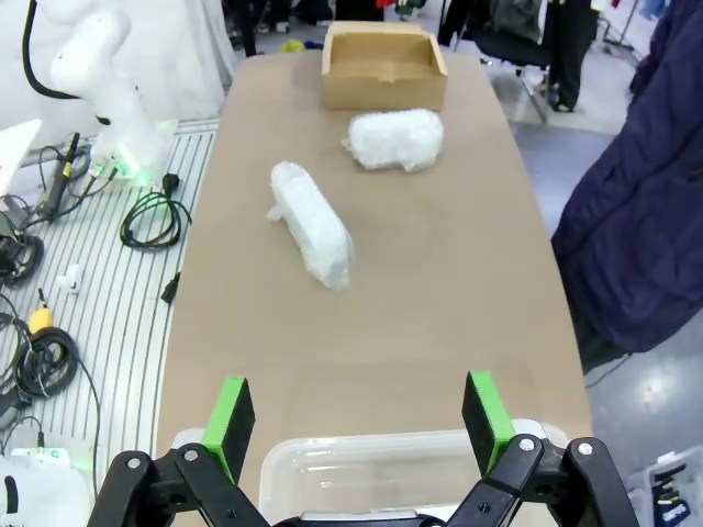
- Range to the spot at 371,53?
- Approximately 83.7 cm.
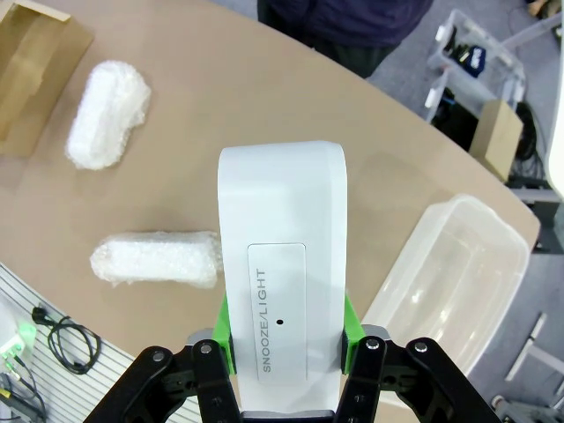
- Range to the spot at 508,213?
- Approximately 52.3 cm.
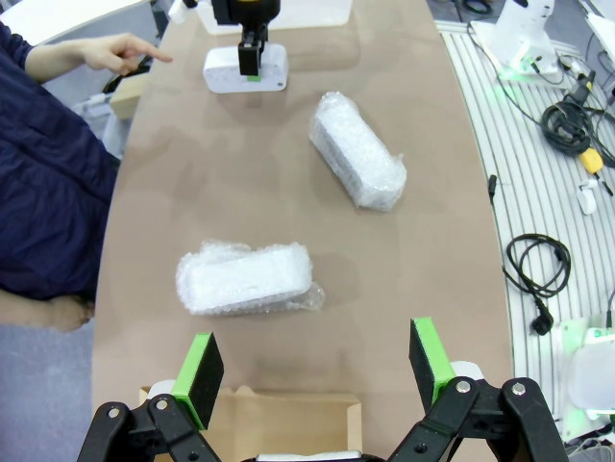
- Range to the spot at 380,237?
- Approximately 47.2 cm.
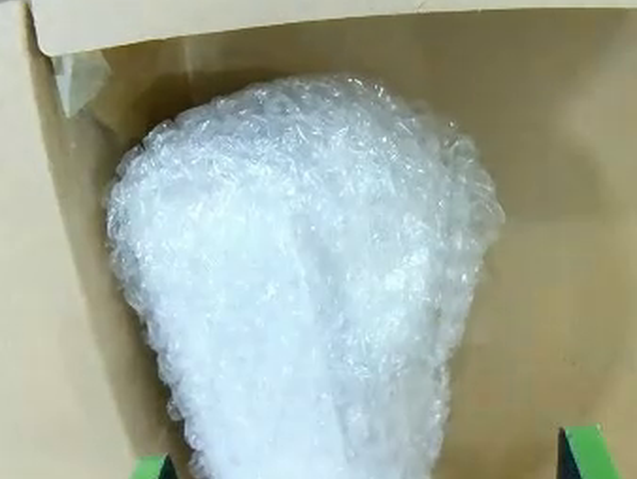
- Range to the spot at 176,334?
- Approximately 16.7 cm.
